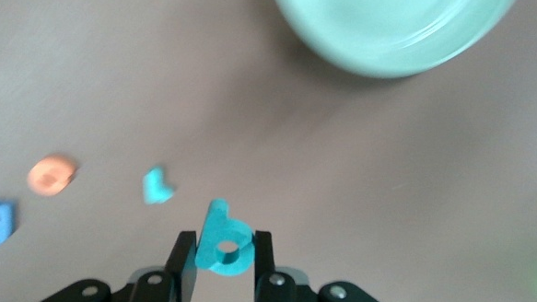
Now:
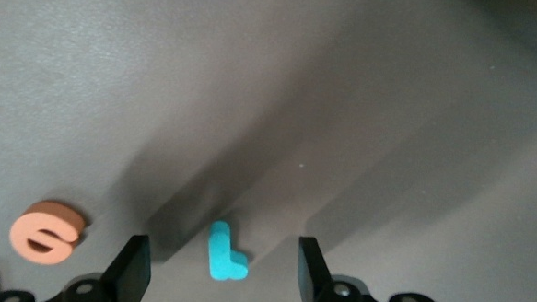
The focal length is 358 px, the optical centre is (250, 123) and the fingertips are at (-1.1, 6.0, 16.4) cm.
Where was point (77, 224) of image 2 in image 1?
[71, 169]
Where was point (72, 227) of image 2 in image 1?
[67, 171]
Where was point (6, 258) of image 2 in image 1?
[23, 192]
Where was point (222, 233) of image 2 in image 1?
[158, 172]
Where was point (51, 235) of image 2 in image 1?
[53, 176]
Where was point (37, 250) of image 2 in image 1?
[43, 186]
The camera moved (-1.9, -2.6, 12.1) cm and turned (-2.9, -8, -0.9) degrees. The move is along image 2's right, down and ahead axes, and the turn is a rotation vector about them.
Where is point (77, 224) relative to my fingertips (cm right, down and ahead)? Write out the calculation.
Match in image 1: (71, 169)
Lens distortion: small
Without the rotation = (71, 169) rotated by (2.9, 8, 0.9) degrees = (130, 146)
Parallax in y = 146 - 224 = -78 px
Pixels from centre = 146 - 123 = 23 px
Depth = (focal length * move down - pixels from centre * move ahead) / parallax = (358 * (-2.6) - 23 * 12.1) / (-78) = (-930.8 - 278.3) / (-78) = -1209.1 / (-78) = 15.5 cm
Right of the camera = (x - centre x) * depth / focal length = (77 - 250) * 15.5 / 358 = -7.5 cm
Down from the camera = (y - centre y) * depth / focal length = (224 - 123) * 15.5 / 358 = 4.4 cm
Offset = (right, down, depth) - fingertips = (-7.5, 4.4, 15.5) - (-1.1, 6.0, 16.4) = (-6.4, -1.6, -0.9) cm
If I closed now, would that point be between the fingertips? no
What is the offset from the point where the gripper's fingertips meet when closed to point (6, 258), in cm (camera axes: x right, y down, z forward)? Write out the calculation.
Match in image 1: (23, 192)
Lens distortion: small
Without the rotation = (23, 192) rotated by (2.9, 8, 0.9) degrees = (88, 166)
Parallax in y = 166 - 258 = -92 px
Pixels from centre = 166 - 123 = 43 px
Depth = (focal length * move down - pixels from centre * move ahead) / parallax = (358 * (-2.6) - 43 * 12.1) / (-92) = (-930.8 - 520.3) / (-92) = -1451.1 / (-92) = 15.8 cm
Right of the camera ~ -10.9 cm
Down from the camera ~ 6.1 cm
Offset = (right, down, depth) - fingertips = (-10.9, 6.1, 15.8) - (-1.1, 6.0, 16.4) = (-9.8, 0.1, -0.6) cm
If I closed now, would that point be between the fingertips? no
